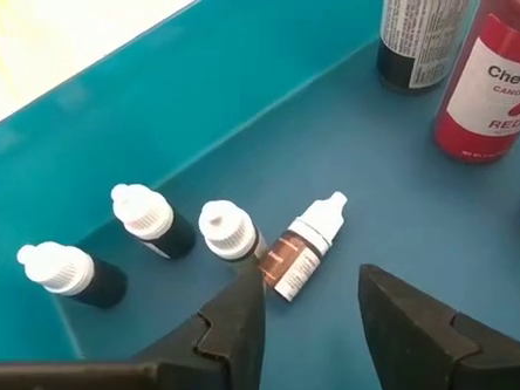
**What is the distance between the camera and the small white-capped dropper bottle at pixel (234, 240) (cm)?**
12.7

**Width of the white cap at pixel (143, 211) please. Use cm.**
2.3

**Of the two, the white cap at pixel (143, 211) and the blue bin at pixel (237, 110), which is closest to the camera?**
white cap

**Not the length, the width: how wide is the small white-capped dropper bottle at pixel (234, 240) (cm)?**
1.8

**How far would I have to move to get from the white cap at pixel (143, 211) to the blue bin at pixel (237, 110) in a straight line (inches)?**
2.9

